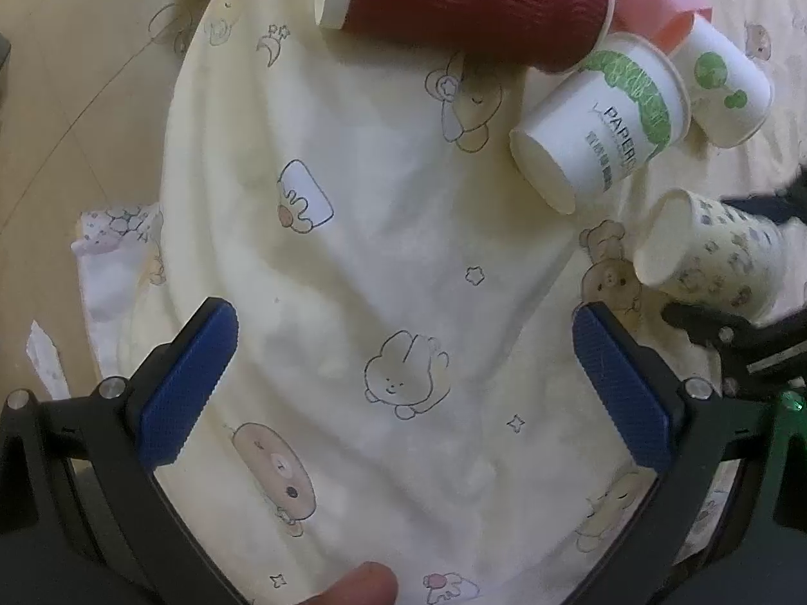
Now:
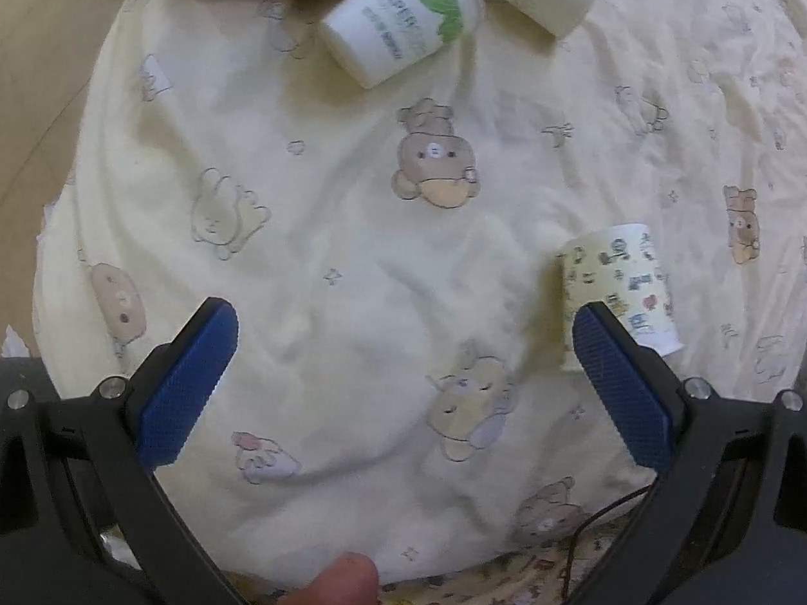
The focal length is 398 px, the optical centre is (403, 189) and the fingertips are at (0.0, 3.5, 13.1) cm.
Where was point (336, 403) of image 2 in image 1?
[513, 536]
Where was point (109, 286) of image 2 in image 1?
[260, 453]
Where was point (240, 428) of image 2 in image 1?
[429, 572]
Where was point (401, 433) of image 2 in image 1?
[558, 544]
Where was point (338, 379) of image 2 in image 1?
[516, 517]
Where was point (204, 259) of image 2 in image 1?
[381, 420]
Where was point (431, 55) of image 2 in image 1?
[625, 176]
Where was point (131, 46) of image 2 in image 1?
[233, 105]
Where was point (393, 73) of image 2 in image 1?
[593, 199]
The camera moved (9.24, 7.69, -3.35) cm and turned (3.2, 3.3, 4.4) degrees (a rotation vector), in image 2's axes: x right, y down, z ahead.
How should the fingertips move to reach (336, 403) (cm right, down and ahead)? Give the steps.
In image 1: (513, 536)
Lens distortion: too large to triangulate
Estimated depth ≈ 16.6 cm
Right of the camera ≈ -3.2 cm
Down from the camera ≈ 10.0 cm
Offset = (right, down, depth) - fingertips = (-3.2, 10.0, 16.6) - (0.0, 3.5, 13.1) = (-3.2, 6.5, 3.5) cm
Would the fingertips close on that exact spot? no
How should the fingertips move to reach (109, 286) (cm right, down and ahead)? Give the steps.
In image 1: (260, 453)
Lens distortion: too large to triangulate
Estimated depth ≈ 16.2 cm
Right of the camera ≈ -15.5 cm
Down from the camera ≈ 5.1 cm
Offset = (right, down, depth) - fingertips = (-15.5, 5.1, 16.2) - (0.0, 3.5, 13.1) = (-15.5, 1.6, 3.1) cm
Would the fingertips close on that exact spot? no
